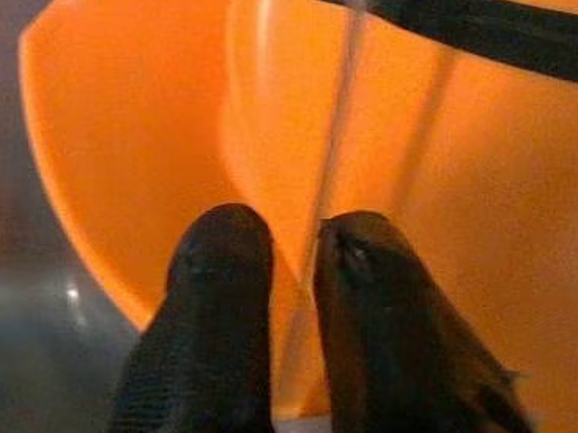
I'd like the distance from the camera to the spot at (170, 156). I'd estimate 213 mm.
Can you tell how much farther the camera is from the spot at (41, 73) than from the spot at (339, 257)? The spot at (41, 73) sits 115 mm further back.
I'm wondering how far the spot at (52, 323) is from the spot at (218, 359). It comes to 236 mm.
What distance separates the spot at (52, 323) from the camera? Roughly 277 mm from the viewpoint.
Camera-to-spot at (375, 383) range? That's 68 mm.
distance camera the spot at (189, 384) 61 mm or so.
How much distance separates the camera from the spot at (218, 359)? Depth: 64 mm.
